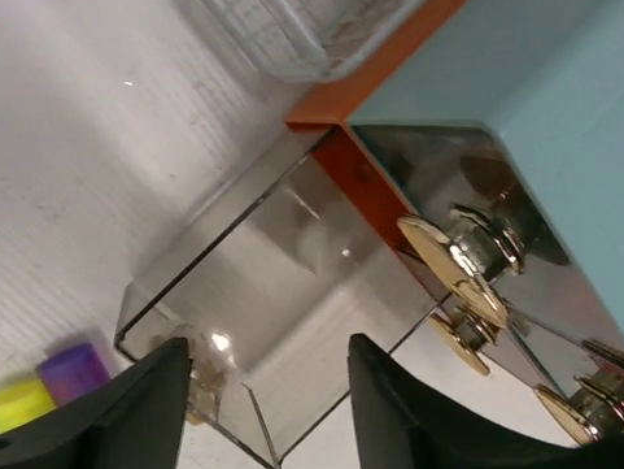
Query: With a left-right mirroring error, which side of the gripper would the markers at pixel column 39, row 389 show up on in the camera image, right or left?
A) left B) right
Result: B
Query: To make more packing room between the gripper and the markers at pixel column 39, row 389, which direction should the markers at pixel column 39, row 389 be pushed, as seen from the camera, right or left?
A) left B) right
Result: A
